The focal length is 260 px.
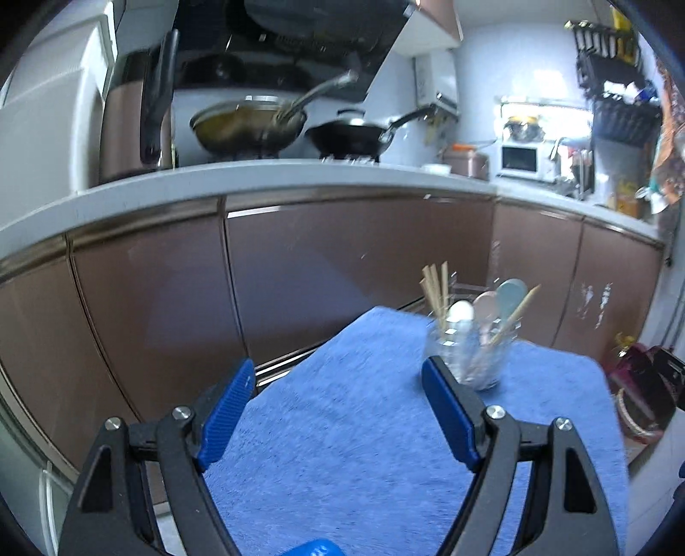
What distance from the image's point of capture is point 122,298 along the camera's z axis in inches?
11.37

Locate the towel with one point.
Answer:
(364,428)

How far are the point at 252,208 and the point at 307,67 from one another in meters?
0.804

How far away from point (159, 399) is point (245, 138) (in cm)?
59.9

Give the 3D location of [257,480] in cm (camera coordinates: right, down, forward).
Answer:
(-9.5, 22.4, 23.5)

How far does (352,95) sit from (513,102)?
3.844 ft

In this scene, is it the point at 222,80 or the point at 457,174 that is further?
the point at 457,174

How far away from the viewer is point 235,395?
0.302 feet

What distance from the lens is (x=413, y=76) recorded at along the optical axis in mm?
1197

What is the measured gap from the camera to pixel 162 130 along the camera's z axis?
0.285 meters

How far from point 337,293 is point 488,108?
68.91 inches

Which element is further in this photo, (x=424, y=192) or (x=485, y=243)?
(x=485, y=243)

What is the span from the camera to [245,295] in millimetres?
425

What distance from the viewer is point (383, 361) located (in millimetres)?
450

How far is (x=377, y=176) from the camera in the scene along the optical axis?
0.525 metres

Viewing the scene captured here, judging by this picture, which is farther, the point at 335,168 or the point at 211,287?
the point at 335,168

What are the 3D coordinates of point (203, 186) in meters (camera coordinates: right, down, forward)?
(-0.196, -0.146, 0.323)

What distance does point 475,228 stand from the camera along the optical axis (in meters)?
0.938
